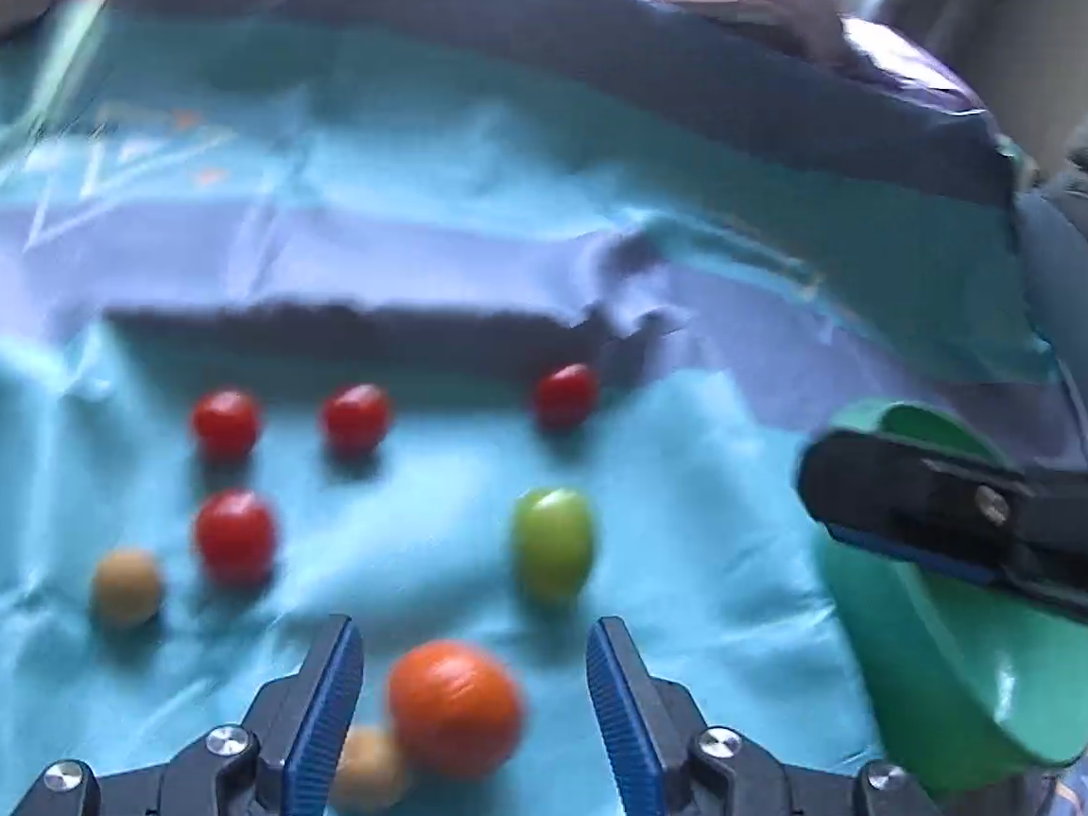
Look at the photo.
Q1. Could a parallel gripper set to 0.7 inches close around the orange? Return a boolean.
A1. false

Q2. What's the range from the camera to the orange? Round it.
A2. The image puts the orange at a depth of 6 inches.

